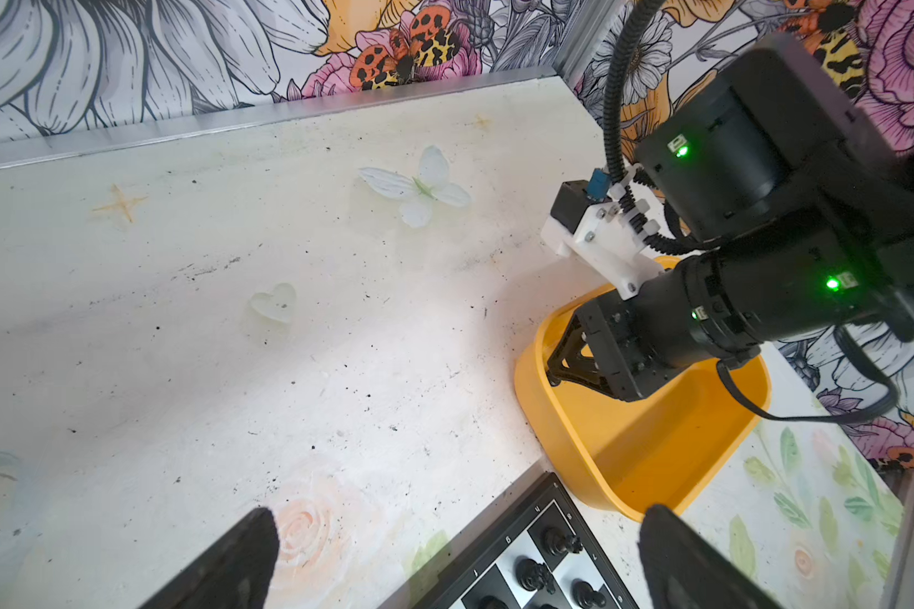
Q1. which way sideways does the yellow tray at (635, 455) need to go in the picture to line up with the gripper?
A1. left

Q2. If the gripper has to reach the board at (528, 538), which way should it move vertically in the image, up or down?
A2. down

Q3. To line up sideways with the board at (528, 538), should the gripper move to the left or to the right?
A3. right

